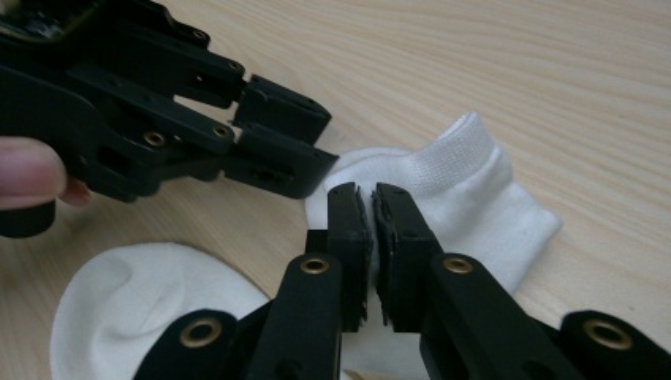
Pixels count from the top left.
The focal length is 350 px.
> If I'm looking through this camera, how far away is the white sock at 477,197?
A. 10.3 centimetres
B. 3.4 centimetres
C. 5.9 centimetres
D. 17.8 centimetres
A.
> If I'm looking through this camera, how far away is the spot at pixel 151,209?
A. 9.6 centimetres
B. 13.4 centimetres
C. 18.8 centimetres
C.
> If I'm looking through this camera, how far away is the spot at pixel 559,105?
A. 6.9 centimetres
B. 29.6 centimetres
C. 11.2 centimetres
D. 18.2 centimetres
D.
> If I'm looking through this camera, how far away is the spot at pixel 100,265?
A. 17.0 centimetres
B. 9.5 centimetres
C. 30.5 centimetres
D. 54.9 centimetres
A.
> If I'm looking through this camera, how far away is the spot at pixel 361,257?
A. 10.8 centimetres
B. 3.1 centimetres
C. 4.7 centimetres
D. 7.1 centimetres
D.
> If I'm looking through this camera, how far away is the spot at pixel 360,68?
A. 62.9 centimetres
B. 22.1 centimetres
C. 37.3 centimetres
B.
